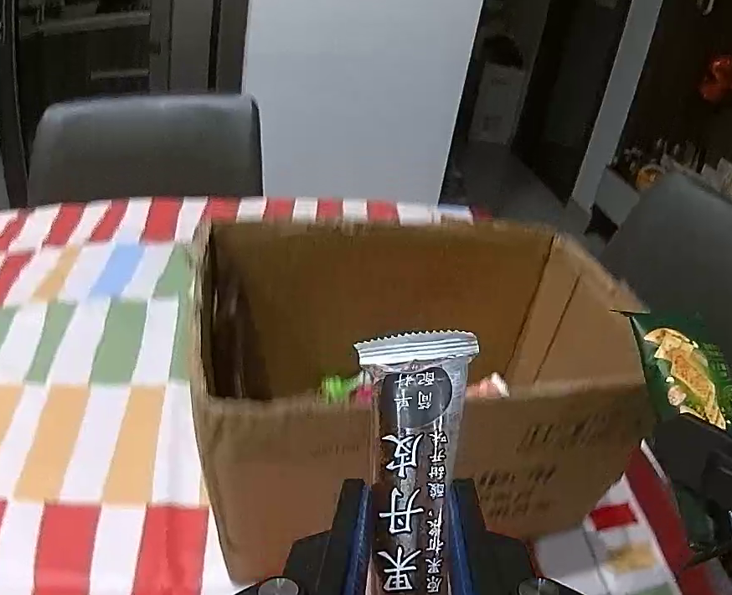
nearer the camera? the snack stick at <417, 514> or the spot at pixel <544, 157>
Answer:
The snack stick at <417, 514> is in front.
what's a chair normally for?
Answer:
sitting on
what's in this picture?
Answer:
A gripper holds a wrapped snack in front of an open cardboard box on a table with a colourful checked cloth, with dark chairs around it.
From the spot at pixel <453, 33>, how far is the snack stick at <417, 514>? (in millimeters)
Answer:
I get 1380 mm.
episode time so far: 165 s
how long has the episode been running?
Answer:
165 s
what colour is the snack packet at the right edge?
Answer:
It's mostly green.
